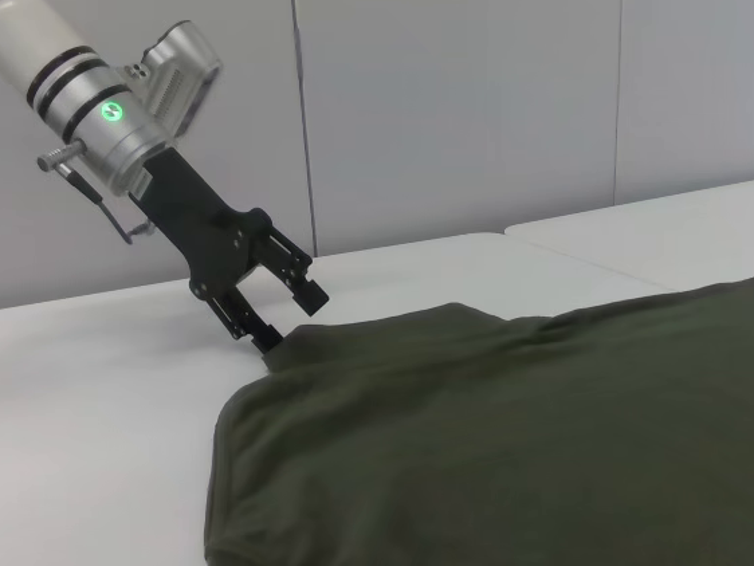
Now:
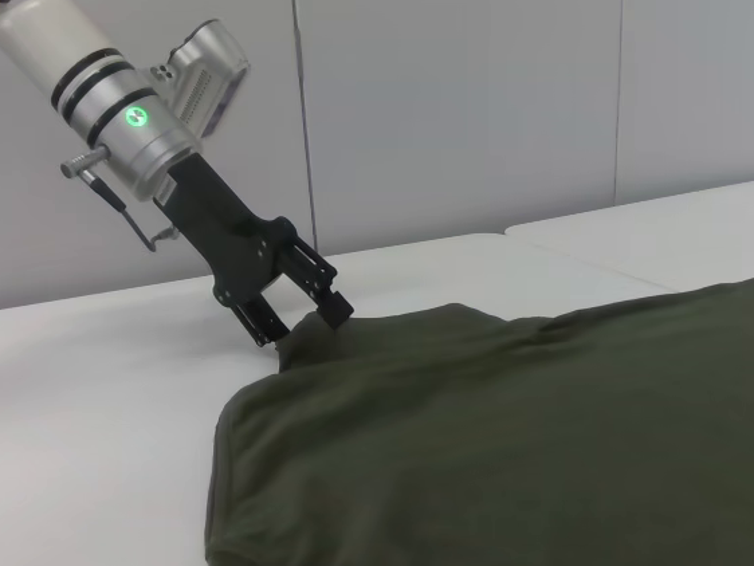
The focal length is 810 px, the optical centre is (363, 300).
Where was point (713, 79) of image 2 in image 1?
[712, 79]
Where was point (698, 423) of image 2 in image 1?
[697, 421]
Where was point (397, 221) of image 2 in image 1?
[397, 222]
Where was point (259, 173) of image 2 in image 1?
[259, 174]
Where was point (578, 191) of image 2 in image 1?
[578, 191]
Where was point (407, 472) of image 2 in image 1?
[406, 471]
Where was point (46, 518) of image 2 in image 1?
[45, 518]
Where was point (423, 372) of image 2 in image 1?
[422, 371]
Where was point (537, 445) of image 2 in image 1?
[536, 444]
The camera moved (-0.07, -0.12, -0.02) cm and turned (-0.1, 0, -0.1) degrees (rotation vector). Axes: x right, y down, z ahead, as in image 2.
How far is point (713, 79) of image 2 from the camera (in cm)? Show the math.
Match in image 1: (712, 79)
Lens distortion: small
With the camera's turn undone = (712, 79) rotated by (0.1, 0, 0.1) degrees = (713, 78)
Shift in y = 78 - 79 = -1 px, too small to triangulate
Estimated depth ~ 101.0 cm
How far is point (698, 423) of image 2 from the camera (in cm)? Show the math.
Match in image 1: (697, 421)
Lens distortion: small
With the camera's turn undone = (697, 421) rotated by (0.1, 0, 0.1) degrees = (697, 420)
Shift in y = 420 - 423 = -3 px, too small to triangulate
Estimated depth ~ 43.0 cm
